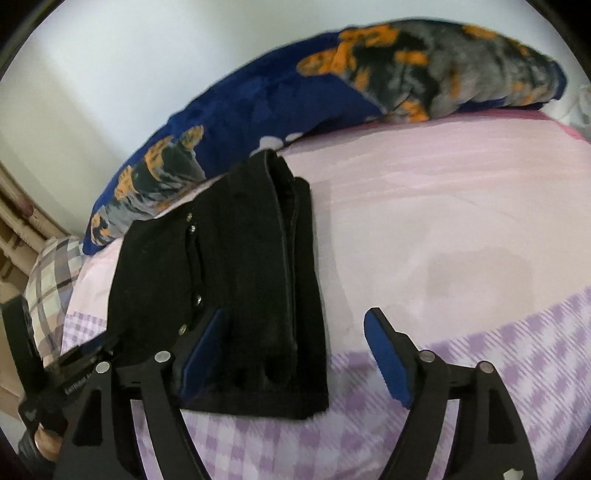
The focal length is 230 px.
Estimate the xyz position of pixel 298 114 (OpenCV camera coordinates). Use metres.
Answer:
(0.005, -0.149, 0.219)

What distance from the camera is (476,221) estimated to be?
134 millimetres

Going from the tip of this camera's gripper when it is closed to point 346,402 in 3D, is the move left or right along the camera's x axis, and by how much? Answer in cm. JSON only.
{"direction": "right", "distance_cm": 3.0}

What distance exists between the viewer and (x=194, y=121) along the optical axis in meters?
0.24

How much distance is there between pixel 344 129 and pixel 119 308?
1.143 feet

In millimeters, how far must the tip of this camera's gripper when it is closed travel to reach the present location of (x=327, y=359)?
38

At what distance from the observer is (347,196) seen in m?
0.20

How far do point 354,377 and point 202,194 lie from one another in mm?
185

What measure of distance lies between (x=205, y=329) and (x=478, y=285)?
16.2 cm

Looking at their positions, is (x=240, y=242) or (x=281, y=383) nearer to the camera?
(x=281, y=383)

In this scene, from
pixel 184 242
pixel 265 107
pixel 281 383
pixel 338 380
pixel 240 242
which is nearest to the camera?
pixel 281 383

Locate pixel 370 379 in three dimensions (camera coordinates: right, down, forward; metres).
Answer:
(0.045, 0.076, 0.115)

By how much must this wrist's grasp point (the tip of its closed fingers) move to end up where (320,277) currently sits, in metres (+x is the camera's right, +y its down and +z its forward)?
(0.019, -0.017, 0.036)

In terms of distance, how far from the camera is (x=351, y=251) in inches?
6.54

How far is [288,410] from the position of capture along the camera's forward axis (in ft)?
0.35

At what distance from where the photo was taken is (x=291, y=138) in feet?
0.83

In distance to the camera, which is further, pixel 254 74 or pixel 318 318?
pixel 254 74

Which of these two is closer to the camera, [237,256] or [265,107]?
[237,256]

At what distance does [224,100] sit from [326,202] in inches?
6.94

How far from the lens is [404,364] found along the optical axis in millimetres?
67

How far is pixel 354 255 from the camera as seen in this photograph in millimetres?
164

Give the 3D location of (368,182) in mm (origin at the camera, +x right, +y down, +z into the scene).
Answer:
(68, -62, 195)

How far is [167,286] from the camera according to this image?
17.9 cm

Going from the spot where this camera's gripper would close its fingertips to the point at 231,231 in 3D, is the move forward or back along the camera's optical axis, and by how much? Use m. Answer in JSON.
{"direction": "forward", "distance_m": 0.022}

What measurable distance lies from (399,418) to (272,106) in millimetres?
292

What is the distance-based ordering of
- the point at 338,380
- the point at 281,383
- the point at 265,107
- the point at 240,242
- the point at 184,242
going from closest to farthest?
the point at 281,383, the point at 338,380, the point at 240,242, the point at 184,242, the point at 265,107

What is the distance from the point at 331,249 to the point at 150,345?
17.9cm
